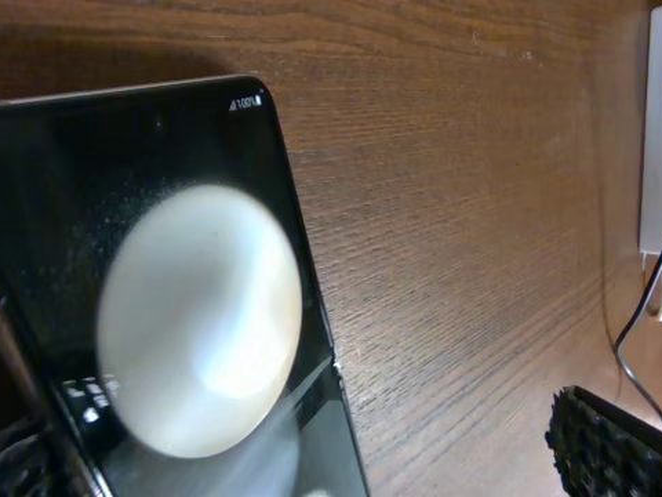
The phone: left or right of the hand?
Left.
